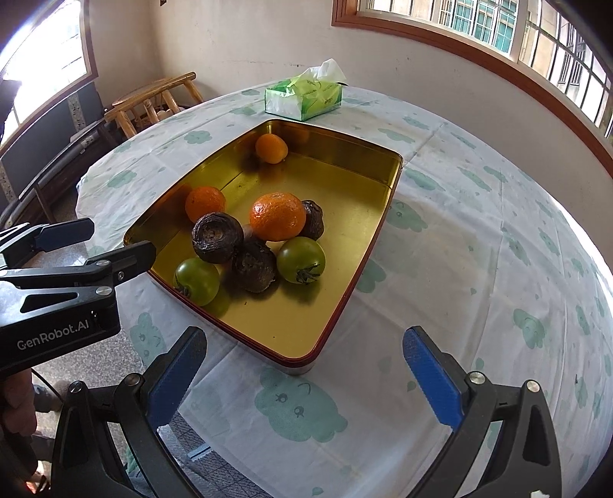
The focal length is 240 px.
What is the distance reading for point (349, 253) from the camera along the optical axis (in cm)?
20.6

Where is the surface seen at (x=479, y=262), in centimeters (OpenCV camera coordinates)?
(19.0, 0.3, 20.6)

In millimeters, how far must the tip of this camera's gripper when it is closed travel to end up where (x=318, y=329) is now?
42

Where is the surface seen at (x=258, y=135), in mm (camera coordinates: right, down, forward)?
(-57, -152, 254)

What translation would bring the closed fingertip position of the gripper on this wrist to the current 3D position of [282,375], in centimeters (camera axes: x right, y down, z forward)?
(-1.7, 4.2, 1.8)

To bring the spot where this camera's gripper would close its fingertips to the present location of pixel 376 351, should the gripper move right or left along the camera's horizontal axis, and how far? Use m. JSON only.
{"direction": "right", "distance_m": 0.051}

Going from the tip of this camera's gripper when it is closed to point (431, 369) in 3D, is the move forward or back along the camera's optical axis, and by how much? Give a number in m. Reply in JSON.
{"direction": "back", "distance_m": 0.053}

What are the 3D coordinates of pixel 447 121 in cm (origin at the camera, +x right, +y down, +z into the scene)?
(36.0, -35.0, 43.8)

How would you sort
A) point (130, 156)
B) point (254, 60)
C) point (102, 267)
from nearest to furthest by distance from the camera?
point (102, 267) < point (130, 156) < point (254, 60)

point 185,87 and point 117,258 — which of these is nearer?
point 117,258

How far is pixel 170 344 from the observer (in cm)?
15.3

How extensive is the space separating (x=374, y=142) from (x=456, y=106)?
664mm

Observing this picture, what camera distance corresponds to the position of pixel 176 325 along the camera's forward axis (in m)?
0.16

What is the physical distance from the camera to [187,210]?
0.19 meters

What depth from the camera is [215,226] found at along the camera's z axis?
0.524 feet

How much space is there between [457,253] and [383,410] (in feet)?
0.57

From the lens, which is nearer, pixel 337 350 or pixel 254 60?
pixel 337 350

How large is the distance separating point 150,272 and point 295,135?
23.0cm

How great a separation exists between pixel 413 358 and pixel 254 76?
155.1 centimetres

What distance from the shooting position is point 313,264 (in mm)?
165

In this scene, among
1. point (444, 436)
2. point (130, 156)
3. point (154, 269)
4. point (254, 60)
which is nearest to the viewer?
point (444, 436)

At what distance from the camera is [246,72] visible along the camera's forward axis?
108.6cm

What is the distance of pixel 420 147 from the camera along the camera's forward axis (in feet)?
1.10

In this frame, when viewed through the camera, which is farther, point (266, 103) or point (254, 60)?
point (254, 60)

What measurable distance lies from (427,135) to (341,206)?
308 millimetres

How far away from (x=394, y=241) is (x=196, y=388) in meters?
0.21

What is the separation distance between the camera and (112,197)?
0.25 metres
